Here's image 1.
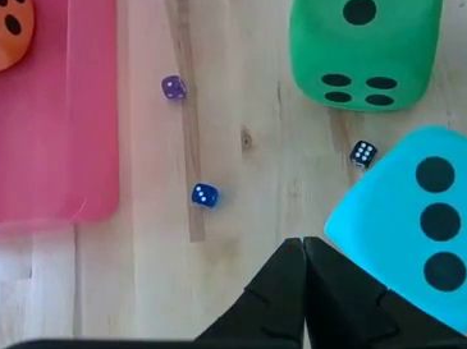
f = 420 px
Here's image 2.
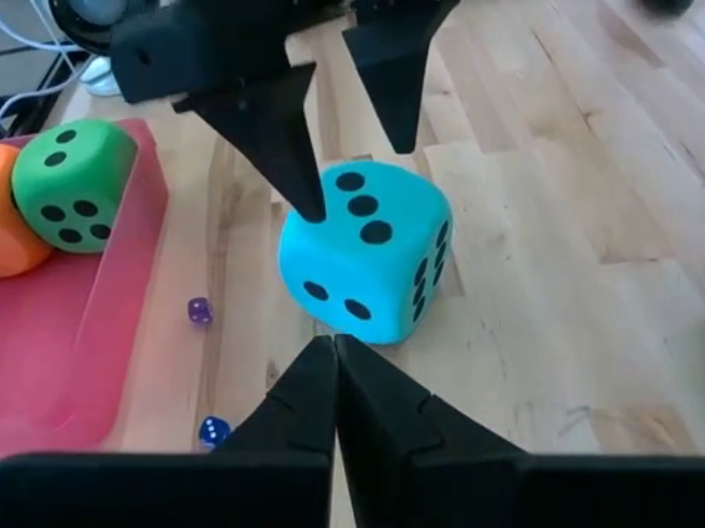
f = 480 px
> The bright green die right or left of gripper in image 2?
left
